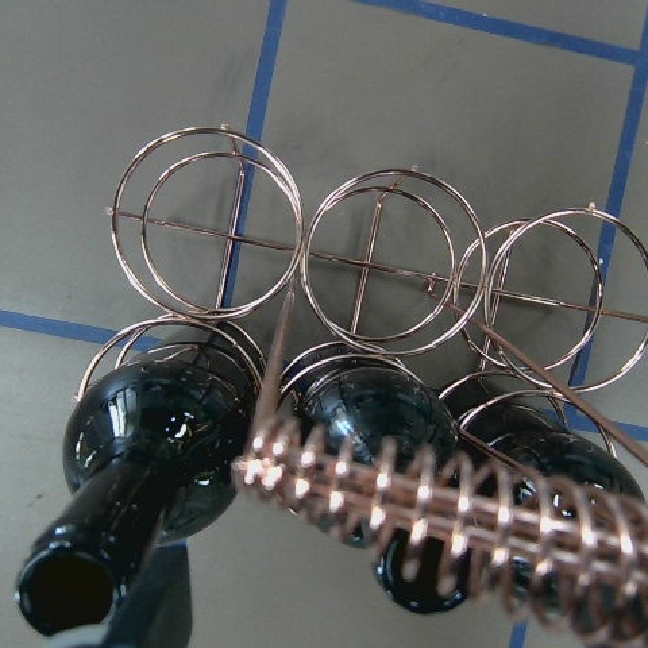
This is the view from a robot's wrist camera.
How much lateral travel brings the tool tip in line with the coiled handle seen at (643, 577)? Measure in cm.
3.4 centimetres to the right.
